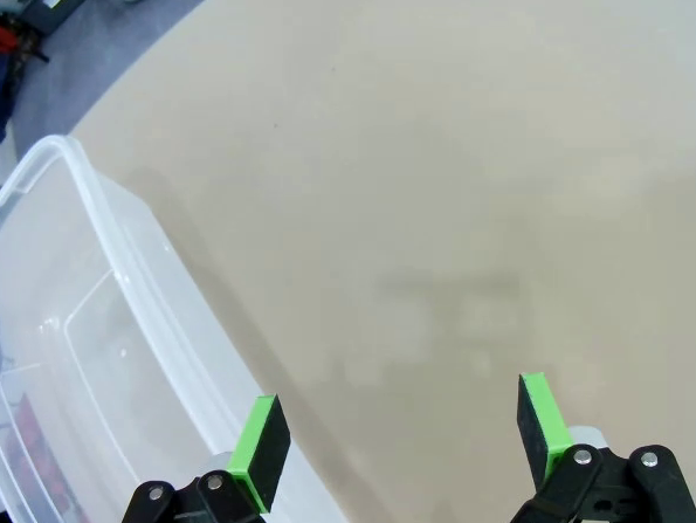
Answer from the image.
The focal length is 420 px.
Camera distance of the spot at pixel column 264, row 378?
10.5 in.

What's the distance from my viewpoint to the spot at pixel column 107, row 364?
11.7 in.

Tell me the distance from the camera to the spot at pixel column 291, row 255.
10.8 in.

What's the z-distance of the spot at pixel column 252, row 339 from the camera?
10.7 in.

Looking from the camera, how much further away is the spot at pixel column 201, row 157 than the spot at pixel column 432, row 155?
1.6 in.

